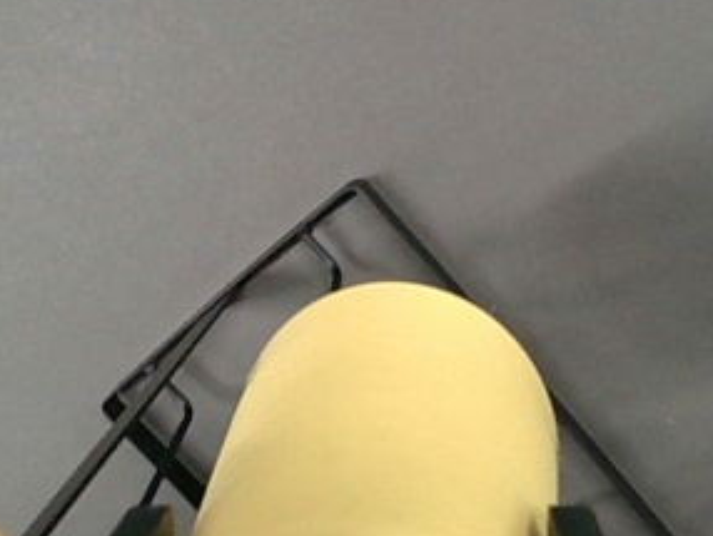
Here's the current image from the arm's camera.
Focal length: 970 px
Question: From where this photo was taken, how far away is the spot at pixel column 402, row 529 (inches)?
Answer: 5.2 in

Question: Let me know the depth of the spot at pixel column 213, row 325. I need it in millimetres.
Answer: 359 mm

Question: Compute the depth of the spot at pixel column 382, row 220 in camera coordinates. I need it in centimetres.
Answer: 33.9 cm

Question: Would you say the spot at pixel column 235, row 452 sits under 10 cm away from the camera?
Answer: no

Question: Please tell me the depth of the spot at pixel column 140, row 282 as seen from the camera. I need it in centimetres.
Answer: 35.8 cm

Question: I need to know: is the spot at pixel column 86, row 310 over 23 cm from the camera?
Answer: yes

